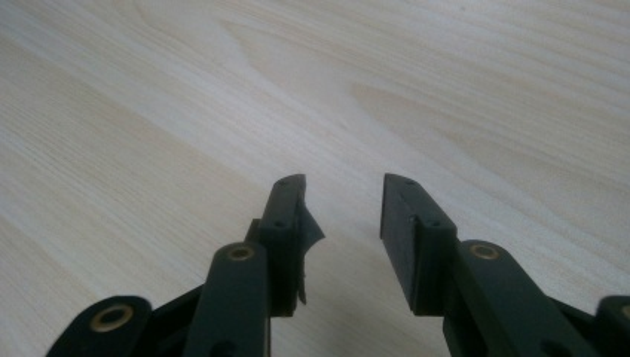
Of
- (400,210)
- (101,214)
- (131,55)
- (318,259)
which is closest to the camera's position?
(400,210)

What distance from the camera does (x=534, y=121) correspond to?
0.465 feet

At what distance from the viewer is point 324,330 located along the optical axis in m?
0.129

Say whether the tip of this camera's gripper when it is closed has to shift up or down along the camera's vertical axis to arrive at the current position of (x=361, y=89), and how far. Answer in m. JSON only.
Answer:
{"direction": "up", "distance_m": 0.050}

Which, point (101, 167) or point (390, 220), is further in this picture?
point (101, 167)

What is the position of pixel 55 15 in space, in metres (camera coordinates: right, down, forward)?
(-0.162, -0.102, 0.202)

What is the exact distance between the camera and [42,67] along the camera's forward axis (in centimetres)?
19.1

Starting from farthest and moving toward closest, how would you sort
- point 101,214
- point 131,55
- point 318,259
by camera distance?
point 131,55
point 101,214
point 318,259

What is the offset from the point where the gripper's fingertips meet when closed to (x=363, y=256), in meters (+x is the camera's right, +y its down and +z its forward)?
(0.012, 0.026, 0.023)

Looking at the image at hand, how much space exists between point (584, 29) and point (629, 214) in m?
0.088

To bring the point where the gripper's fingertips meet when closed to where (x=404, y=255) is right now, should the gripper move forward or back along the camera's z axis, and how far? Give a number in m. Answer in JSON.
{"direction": "back", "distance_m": 0.031}

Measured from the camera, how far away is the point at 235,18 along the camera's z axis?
0.181 m

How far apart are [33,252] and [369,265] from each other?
162 millimetres

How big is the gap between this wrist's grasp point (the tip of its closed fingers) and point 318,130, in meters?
0.052

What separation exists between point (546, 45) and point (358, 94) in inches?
3.57

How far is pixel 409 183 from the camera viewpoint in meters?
0.094

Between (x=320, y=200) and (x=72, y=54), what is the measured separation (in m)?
0.175

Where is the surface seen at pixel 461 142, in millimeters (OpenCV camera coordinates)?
(66, -16, 144)

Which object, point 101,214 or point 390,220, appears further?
point 101,214

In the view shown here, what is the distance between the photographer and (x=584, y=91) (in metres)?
0.142

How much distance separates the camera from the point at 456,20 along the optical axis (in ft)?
0.529

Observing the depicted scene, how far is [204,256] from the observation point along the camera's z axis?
0.474 ft

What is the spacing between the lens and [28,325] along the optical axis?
0.479 ft

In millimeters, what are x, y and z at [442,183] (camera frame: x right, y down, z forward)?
(55, 2, 140)

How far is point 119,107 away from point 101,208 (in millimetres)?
56

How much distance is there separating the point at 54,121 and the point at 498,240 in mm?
232

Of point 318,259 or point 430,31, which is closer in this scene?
point 318,259
